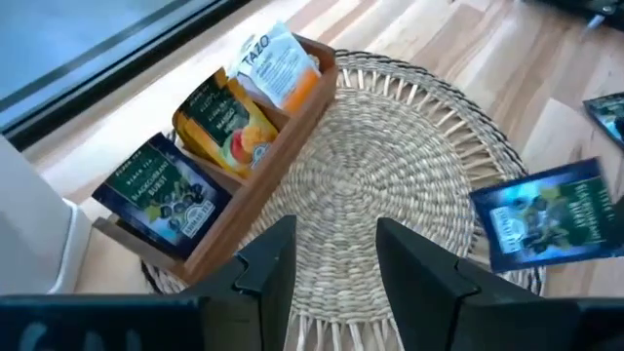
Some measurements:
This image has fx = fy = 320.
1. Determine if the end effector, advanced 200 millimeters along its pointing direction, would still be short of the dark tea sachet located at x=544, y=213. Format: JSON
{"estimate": false}
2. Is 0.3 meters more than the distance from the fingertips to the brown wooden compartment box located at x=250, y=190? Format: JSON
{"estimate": true}
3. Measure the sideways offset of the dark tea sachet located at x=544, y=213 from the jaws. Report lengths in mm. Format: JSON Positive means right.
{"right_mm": 145}
